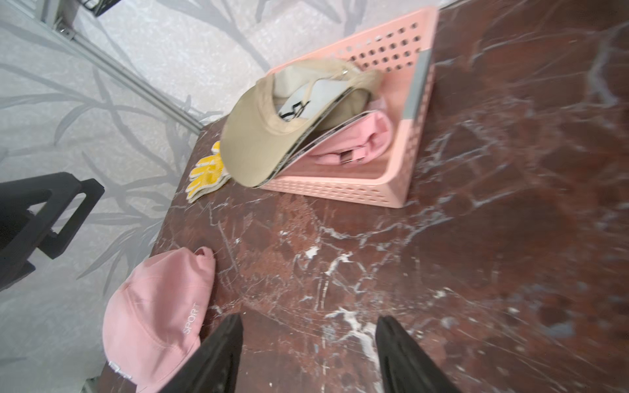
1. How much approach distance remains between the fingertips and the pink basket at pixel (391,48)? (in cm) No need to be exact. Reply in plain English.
Projected onto the approach axis, the distance from the fingertips to the pink basket comes to 29 cm.
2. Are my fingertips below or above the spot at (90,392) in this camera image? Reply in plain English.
The fingertips appear above the spot at (90,392) in the camera image.
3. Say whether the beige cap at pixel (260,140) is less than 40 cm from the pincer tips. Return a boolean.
true
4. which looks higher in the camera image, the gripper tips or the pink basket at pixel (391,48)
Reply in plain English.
The pink basket at pixel (391,48) is higher in the camera image.
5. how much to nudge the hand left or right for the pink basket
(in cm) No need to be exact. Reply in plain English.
The lateral move that lines the hand up with the pink basket is 11 cm to the right.
